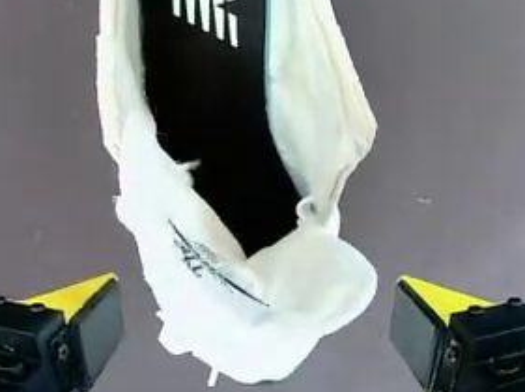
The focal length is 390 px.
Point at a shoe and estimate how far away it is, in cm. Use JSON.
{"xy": [238, 120], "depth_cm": 18.2}
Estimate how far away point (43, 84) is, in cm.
20.0
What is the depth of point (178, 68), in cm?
17.4
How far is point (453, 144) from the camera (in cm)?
24.2
